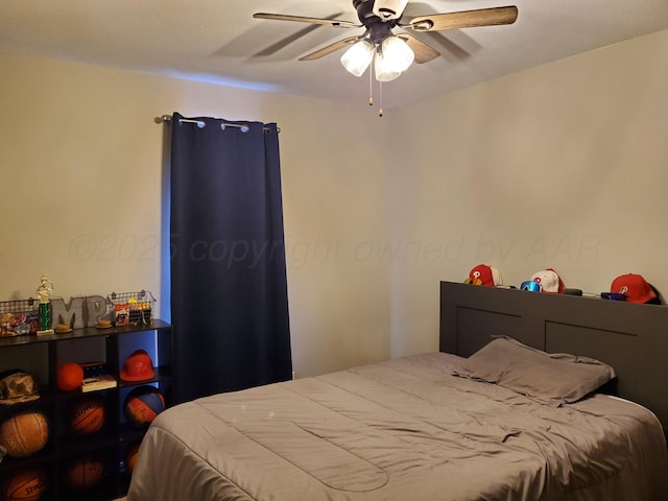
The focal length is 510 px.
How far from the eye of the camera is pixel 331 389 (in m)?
2.73

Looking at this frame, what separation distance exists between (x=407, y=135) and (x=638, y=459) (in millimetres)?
2823

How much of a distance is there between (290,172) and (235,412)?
6.64ft

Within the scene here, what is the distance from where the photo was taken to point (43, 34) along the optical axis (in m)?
2.64

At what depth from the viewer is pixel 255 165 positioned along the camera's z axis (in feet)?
11.8

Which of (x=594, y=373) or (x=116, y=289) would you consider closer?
(x=594, y=373)

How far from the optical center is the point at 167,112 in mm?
3393

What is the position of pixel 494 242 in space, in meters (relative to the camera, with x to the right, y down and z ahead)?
(1.12, -0.05, 3.57)

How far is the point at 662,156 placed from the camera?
2.68m

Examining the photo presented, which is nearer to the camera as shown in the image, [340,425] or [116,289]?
[340,425]

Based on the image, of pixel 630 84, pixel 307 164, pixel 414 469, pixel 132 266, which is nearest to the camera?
pixel 414 469

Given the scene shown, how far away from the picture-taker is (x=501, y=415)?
7.68 ft

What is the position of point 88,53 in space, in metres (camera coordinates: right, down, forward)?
(-1.41, -1.13, 2.93)

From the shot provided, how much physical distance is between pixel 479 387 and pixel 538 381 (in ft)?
0.98

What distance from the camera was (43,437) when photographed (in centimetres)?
263

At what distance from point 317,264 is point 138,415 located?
171cm

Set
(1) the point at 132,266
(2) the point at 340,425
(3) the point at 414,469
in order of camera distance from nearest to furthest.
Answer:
(3) the point at 414,469 → (2) the point at 340,425 → (1) the point at 132,266

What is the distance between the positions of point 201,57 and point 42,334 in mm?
1799

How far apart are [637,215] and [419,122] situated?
1839 millimetres

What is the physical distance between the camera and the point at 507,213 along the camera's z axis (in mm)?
3475

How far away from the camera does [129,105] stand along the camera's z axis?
326 cm

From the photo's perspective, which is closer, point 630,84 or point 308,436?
point 308,436

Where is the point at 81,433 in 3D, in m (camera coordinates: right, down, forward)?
(-1.39, 1.01, 2.82)
